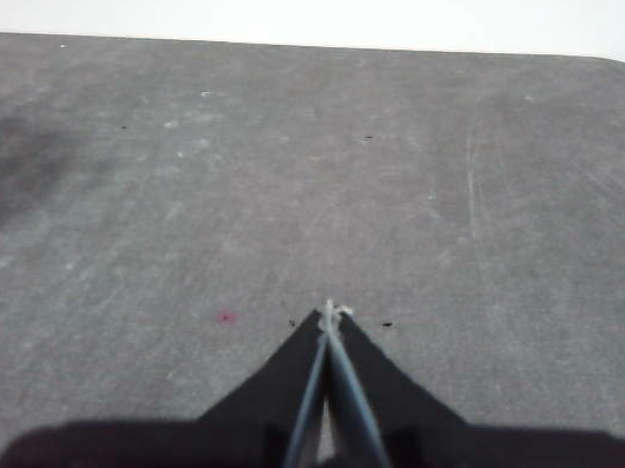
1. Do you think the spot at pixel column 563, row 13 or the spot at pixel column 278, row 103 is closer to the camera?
the spot at pixel column 278, row 103
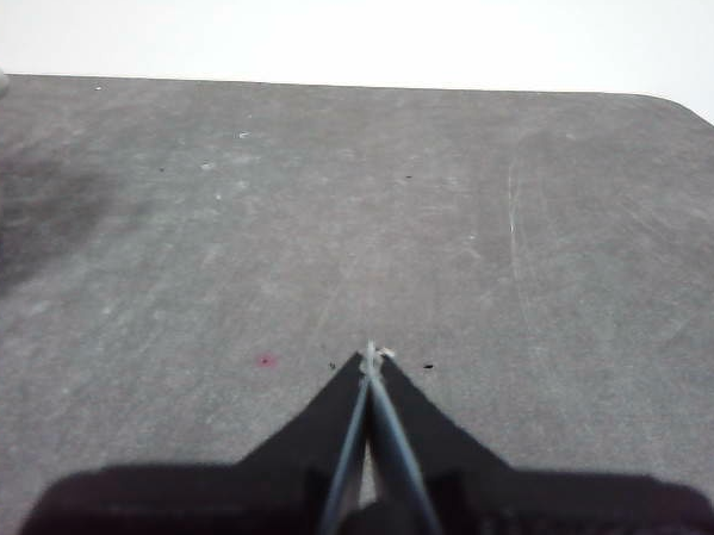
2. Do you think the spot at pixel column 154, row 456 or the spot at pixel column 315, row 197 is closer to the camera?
the spot at pixel column 154, row 456
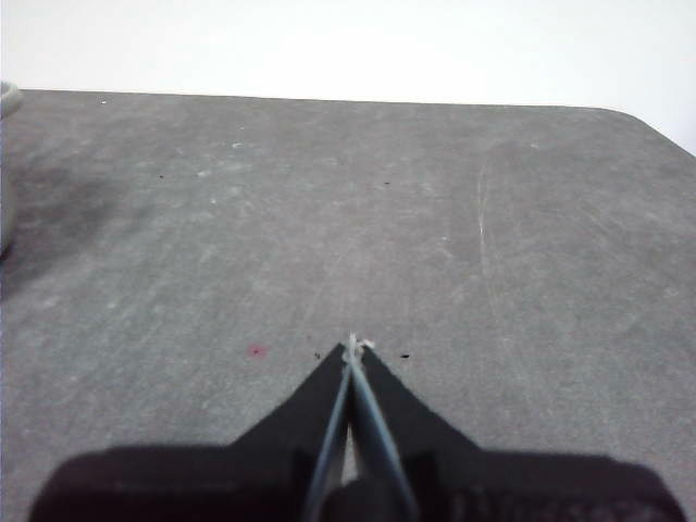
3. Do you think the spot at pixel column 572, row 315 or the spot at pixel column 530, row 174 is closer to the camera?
the spot at pixel column 572, row 315
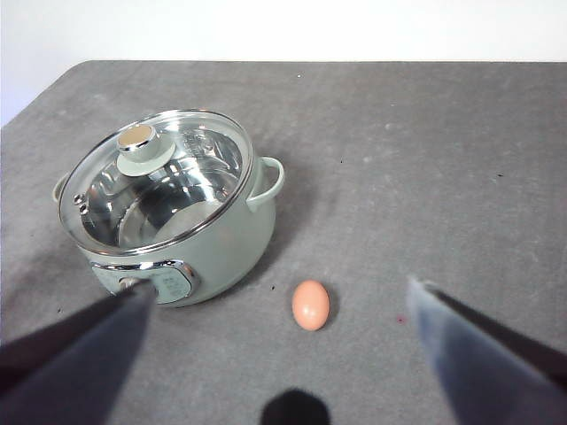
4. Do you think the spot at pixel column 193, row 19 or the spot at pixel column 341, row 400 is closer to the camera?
the spot at pixel column 341, row 400
